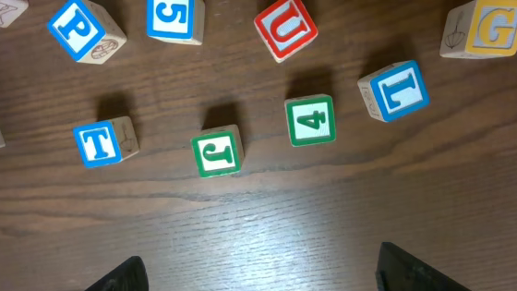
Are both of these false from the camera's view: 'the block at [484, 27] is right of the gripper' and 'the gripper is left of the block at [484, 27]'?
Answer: no
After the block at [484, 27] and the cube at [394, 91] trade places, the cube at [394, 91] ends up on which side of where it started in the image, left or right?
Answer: right
